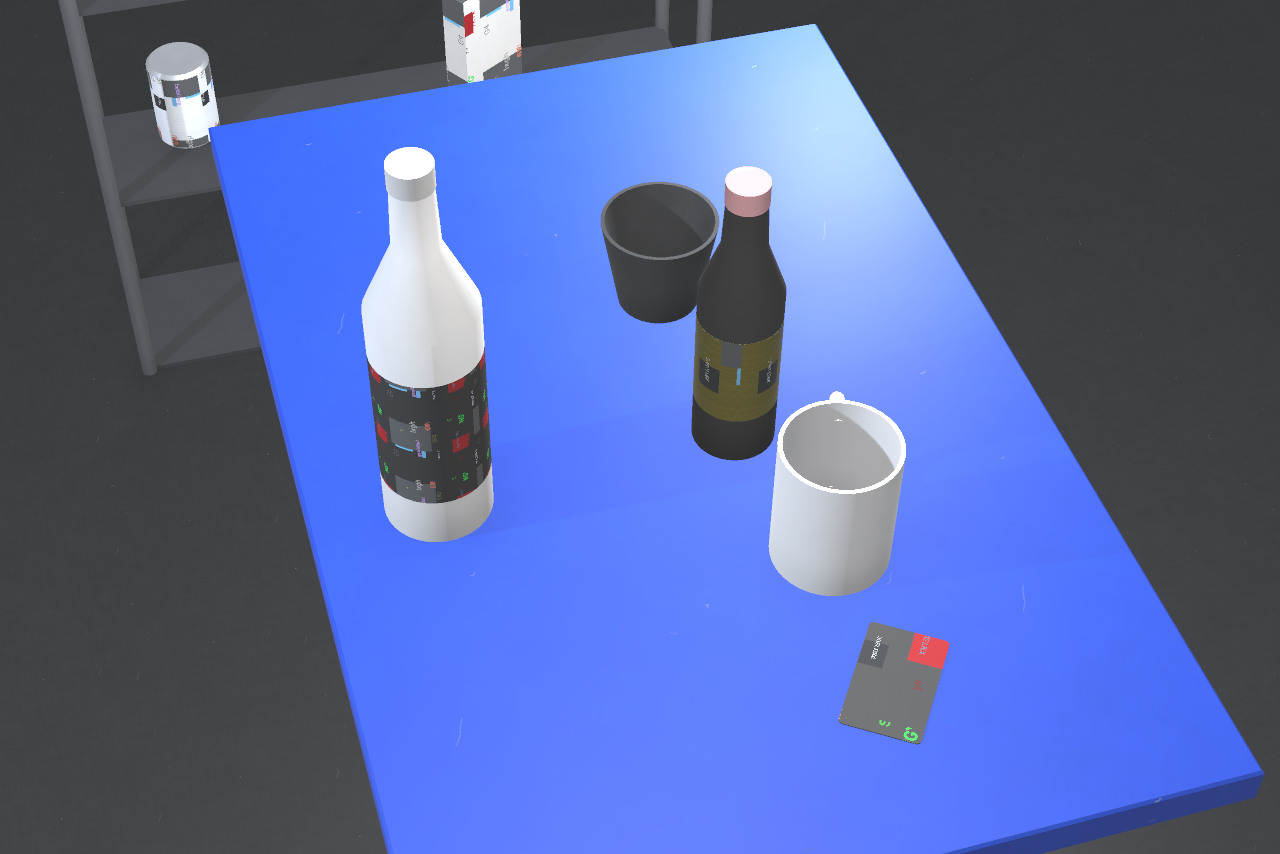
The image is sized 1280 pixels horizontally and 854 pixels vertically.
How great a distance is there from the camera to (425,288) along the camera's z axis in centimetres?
127.9

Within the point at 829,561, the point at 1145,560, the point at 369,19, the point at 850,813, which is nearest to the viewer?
the point at 850,813

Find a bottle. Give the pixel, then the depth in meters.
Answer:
[739,327], 1.389 meters

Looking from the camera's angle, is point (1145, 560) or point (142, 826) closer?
point (142, 826)

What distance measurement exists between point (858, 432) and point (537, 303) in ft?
1.030

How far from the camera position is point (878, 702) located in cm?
133.9

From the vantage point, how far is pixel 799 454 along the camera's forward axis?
140.5 centimetres

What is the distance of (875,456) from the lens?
1.400 meters

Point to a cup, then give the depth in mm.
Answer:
(658, 233), 1598 mm

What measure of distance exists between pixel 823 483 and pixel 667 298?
207 millimetres

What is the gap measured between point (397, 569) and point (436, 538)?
35 mm

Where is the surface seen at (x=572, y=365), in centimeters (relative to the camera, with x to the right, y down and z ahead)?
(-5.0, -4.5, 154.7)

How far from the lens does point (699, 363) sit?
56.55 inches

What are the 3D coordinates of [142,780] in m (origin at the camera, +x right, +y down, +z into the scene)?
(-0.534, 0.379, 2.245)

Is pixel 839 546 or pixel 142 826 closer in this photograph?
pixel 839 546

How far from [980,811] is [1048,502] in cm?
26.5

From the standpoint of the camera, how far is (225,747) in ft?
7.464

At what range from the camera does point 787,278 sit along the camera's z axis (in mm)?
1615

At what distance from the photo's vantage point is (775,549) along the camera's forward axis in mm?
1405
